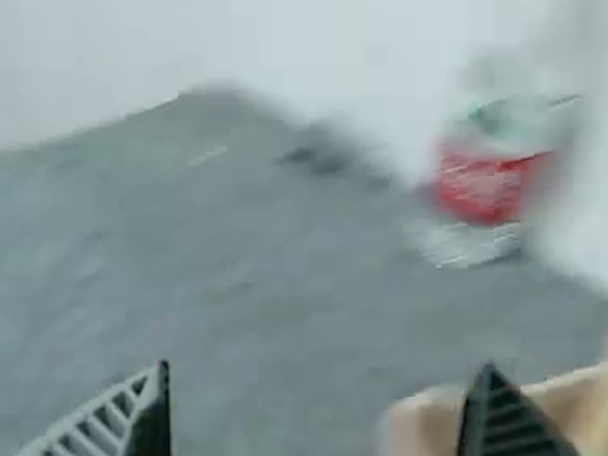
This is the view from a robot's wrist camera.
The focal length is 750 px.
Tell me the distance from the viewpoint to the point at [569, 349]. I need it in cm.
47.0 centimeters.
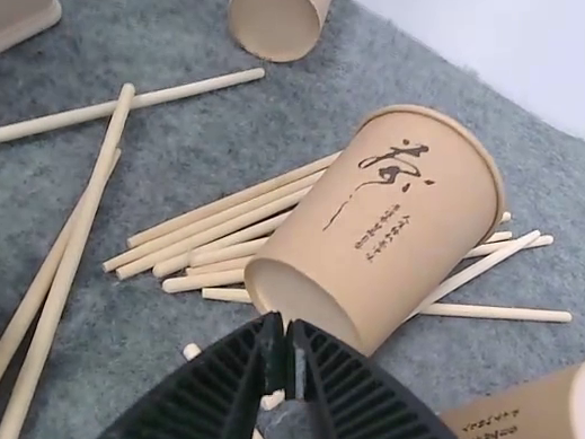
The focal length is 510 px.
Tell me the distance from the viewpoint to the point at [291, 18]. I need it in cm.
28.4 centimeters.
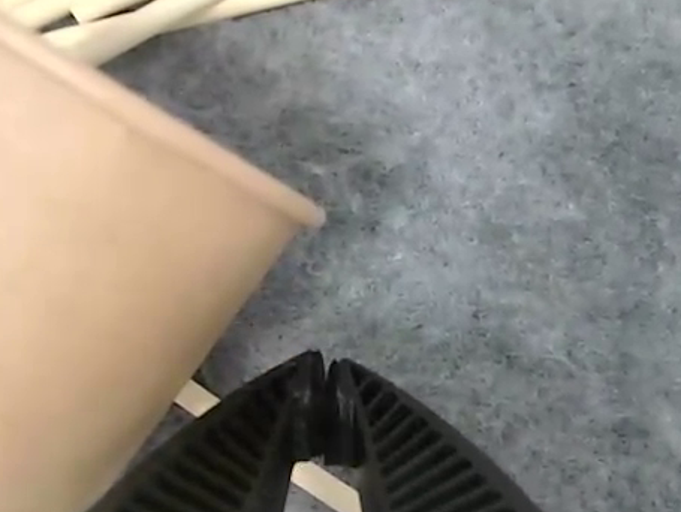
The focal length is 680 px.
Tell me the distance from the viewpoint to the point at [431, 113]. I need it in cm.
16.1 centimeters.
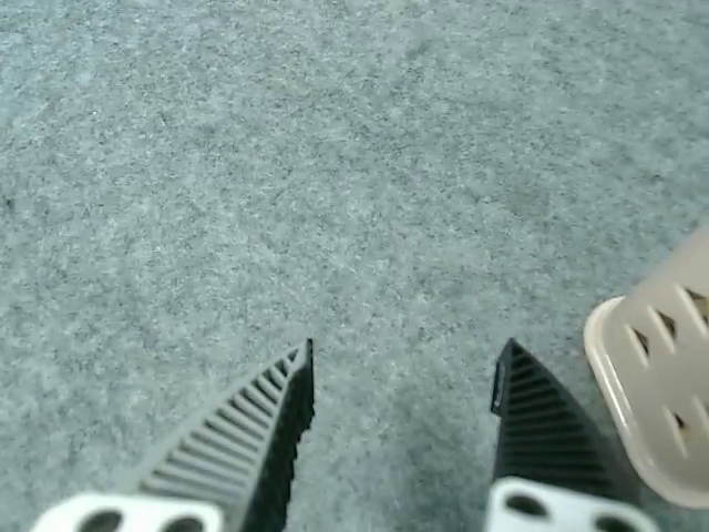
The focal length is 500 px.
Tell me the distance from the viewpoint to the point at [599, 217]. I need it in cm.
17.7 centimeters.
